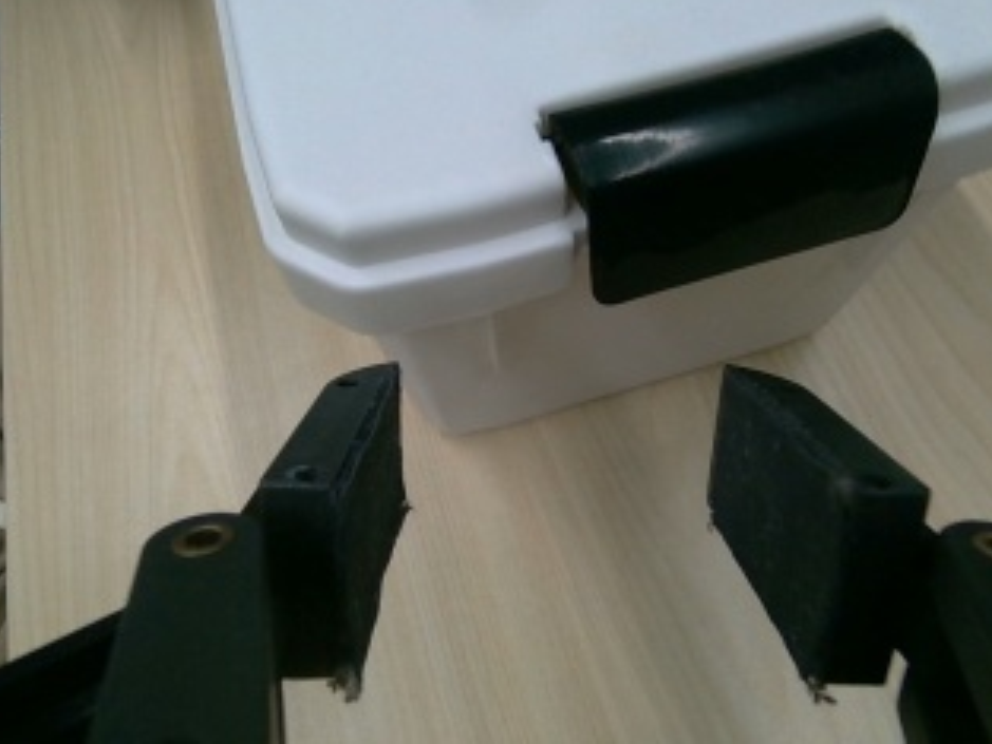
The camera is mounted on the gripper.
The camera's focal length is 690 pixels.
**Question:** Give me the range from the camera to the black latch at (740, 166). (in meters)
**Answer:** 0.120 meters.

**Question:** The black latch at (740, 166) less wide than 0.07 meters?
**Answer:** Yes.

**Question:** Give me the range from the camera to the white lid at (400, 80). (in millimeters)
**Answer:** Approximately 131 millimeters.

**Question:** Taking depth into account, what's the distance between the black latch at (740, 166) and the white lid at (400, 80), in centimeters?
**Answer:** My estimate is 6.4 centimeters.

